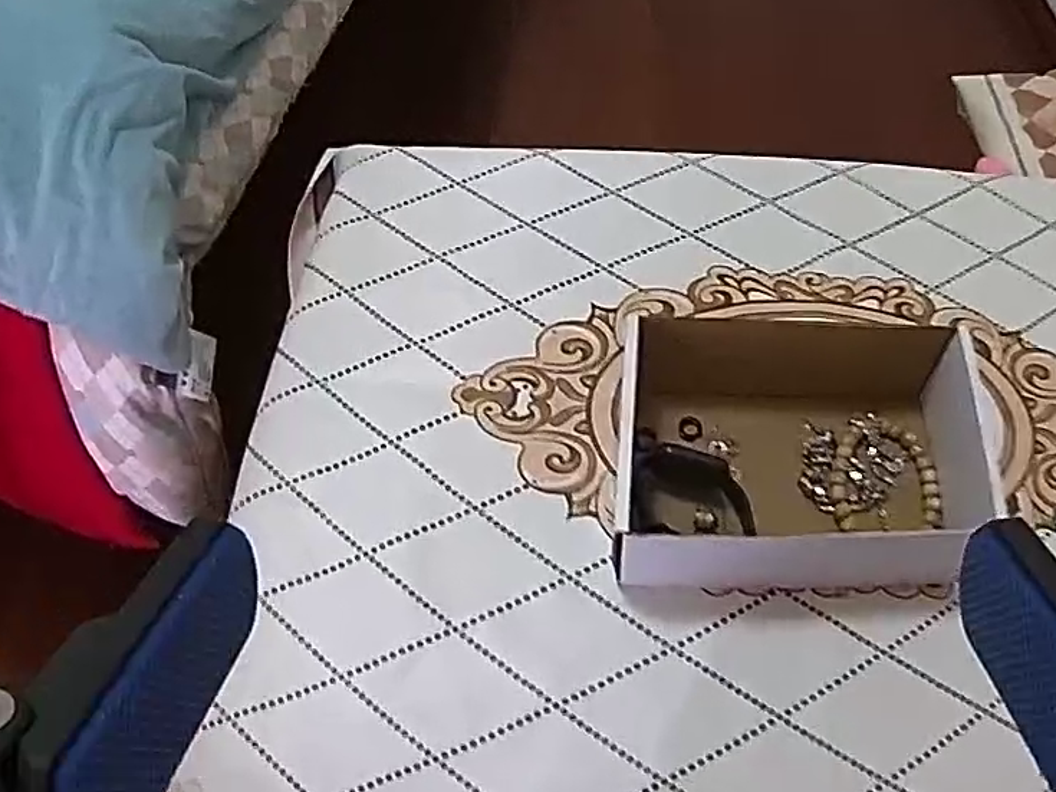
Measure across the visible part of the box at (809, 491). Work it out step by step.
Real size: about 13.7 cm
Edge pixels: (808, 589), (812, 318)
Apparent size = sqrt((812 - 808)^2 + (589 - 318)^2) = 271 px
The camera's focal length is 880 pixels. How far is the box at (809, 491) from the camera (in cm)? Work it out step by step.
Distance from the camera = focal length * real size / apparent size = 880 * 13.7 / 271 = 44.5 cm
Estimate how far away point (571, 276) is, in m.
0.551
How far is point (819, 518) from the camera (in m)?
0.442
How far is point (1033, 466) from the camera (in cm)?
45.9
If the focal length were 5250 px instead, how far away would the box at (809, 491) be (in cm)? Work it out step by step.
Distance from the camera = focal length * real size / apparent size = 5250 * 13.7 / 271 = 265.4 cm
